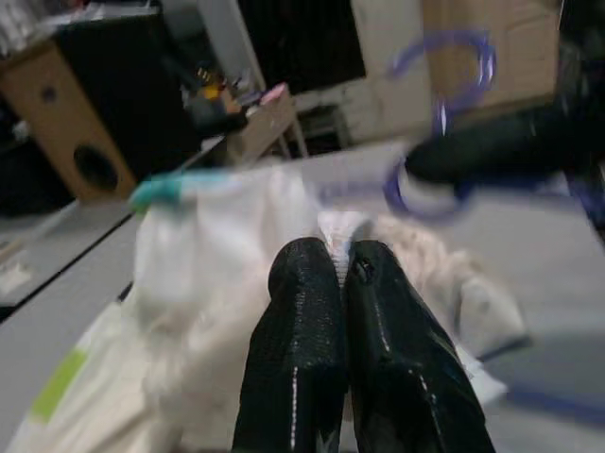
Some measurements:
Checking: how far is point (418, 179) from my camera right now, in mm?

178 mm

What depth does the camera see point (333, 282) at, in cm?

7.4 cm

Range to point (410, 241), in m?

0.402 m

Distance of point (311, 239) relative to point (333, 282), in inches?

0.7 in

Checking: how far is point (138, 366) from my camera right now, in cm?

29.9 cm

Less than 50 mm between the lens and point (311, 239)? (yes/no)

no

